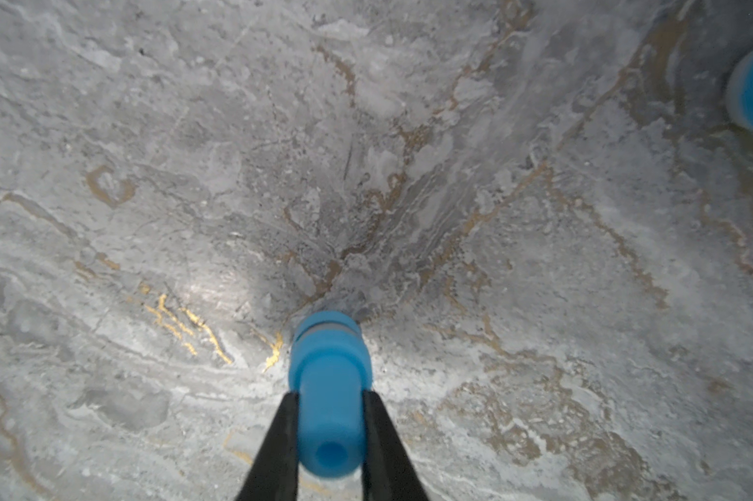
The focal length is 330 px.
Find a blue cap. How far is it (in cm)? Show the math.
Location: (330, 360)
Edges: (322, 476), (335, 312)
Apparent size = √((335 - 322)² + (476 - 312)²) = 165 px
True size ≈ 4.6 cm
Distance from the camera = focal length × true size / apparent size = 330 × 4.6 / 165 = 9.2 cm
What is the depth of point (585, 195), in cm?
11.3
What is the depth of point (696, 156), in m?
0.111
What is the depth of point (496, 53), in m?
0.101
